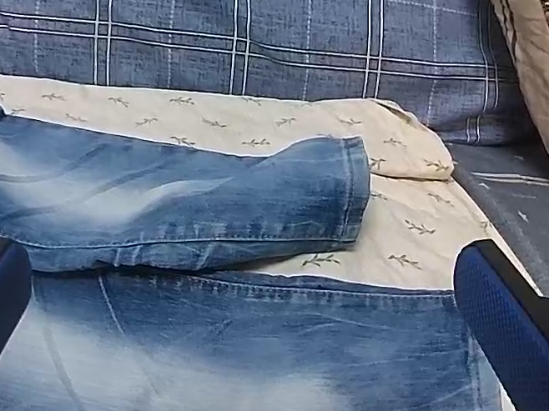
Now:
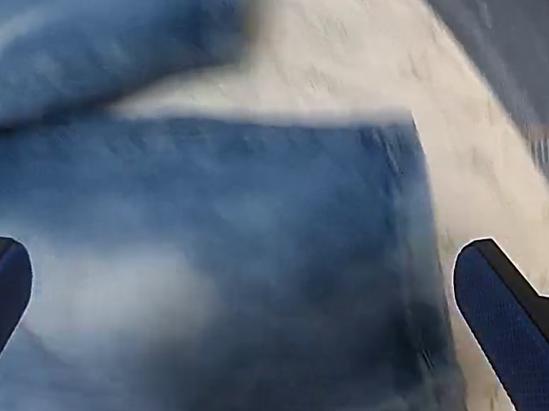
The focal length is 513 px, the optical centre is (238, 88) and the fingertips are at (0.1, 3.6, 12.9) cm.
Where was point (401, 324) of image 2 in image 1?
out of view
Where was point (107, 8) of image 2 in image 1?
[256, 185]
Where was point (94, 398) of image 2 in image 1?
out of view
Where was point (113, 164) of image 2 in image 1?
[261, 311]
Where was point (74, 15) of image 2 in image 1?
[228, 186]
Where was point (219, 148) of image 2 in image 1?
[343, 304]
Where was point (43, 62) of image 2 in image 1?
[209, 221]
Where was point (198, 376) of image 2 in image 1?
out of view
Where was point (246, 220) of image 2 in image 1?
[366, 356]
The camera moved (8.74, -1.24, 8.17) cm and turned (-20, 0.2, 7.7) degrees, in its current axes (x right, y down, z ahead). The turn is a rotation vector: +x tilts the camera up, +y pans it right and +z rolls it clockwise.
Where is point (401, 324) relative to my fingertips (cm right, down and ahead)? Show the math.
In image 1: out of view, so can't triangulate
Estimated depth ≈ 20.1 cm
Right of the camera ≈ 7.2 cm
Down from the camera ≈ 10.4 cm
From the fingertips = (right, down, depth) - fingertips = (7.2, 10.4, 20.1) - (0.1, 3.6, 12.9) = (7.1, 6.8, 7.2) cm
Would the fingertips close on that exact spot? no
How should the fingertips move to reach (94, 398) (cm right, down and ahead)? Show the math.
In image 1: out of view, so can't triangulate
Estimated depth ≈ 17.7 cm
Right of the camera ≈ -5.9 cm
Down from the camera ≈ 12.8 cm
From the fingertips = (right, down, depth) - fingertips = (-5.9, 12.8, 17.7) - (0.1, 3.6, 12.9) = (-6.0, 9.2, 4.8) cm
Would the fingertips close on that exact spot? no
